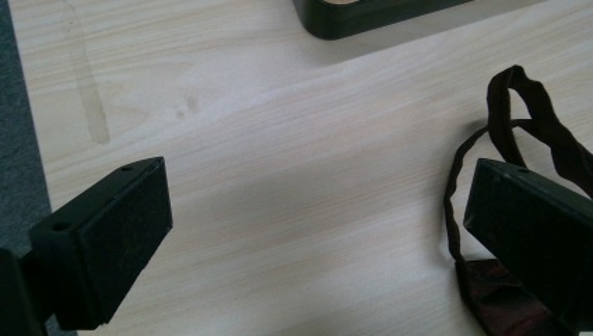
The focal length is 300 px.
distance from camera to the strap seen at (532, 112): 16.2 cm
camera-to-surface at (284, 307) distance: 15.1 cm
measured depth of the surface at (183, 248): 15.3 cm
